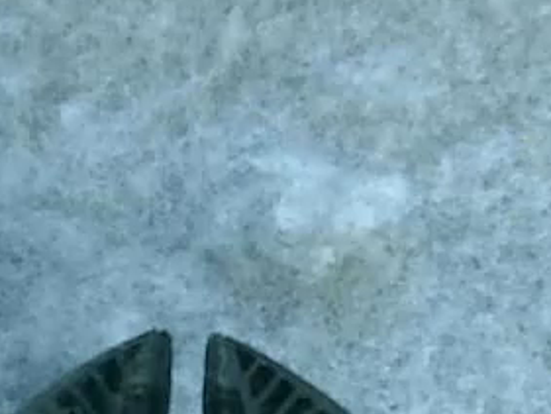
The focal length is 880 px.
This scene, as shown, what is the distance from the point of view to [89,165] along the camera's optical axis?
144 mm

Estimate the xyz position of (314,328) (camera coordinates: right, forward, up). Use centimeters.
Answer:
(0.6, 14.0, -1.9)

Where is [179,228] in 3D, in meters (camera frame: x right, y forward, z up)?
(-0.016, 0.143, -0.004)

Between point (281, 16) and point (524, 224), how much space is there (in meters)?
0.052

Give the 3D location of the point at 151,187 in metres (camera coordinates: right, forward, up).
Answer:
(-0.020, 0.144, 0.003)

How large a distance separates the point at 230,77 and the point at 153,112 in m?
0.014

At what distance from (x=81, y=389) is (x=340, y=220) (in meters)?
0.051

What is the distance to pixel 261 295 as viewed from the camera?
141 millimetres

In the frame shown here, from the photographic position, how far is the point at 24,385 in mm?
140

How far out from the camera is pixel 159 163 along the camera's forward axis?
0.144 meters

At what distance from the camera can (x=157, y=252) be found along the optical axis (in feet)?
0.467

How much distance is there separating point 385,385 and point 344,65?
5.2 cm

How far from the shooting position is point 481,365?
139 mm

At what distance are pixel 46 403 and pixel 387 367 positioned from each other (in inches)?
2.20

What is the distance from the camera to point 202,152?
144mm

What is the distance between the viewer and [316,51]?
0.478ft

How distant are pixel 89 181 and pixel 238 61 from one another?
0.032 metres

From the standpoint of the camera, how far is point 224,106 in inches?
5.71
